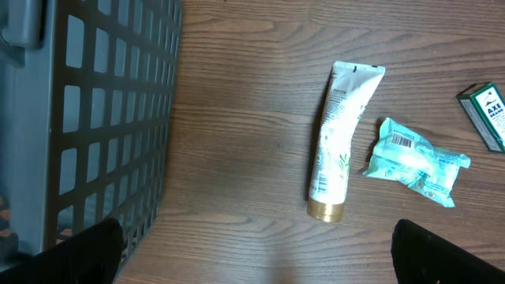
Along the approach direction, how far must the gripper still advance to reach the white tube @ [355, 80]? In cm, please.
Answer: For the fingertips to be even with the white tube @ [355, 80], the arm must advance 24 centimetres.
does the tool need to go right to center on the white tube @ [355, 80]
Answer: Yes.
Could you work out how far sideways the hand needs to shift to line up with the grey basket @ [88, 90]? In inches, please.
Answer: Centering the tool tip on the grey basket @ [88, 90] calls for a sideways translation of 4 inches to the left.
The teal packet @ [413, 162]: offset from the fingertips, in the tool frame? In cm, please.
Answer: Measured from the fingertips in the end effector's frame, the teal packet @ [413, 162] lies 20 centimetres to the right, 9 centimetres down and 21 centimetres forward.
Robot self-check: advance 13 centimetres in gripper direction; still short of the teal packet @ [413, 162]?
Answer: Yes.
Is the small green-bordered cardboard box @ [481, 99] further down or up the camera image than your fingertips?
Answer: The small green-bordered cardboard box @ [481, 99] is further up in the camera image.
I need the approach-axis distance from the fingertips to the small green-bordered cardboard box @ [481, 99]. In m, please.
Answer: Counting only the direction the gripper points, the small green-bordered cardboard box @ [481, 99] is ahead of the jaw tips by 0.24 metres.
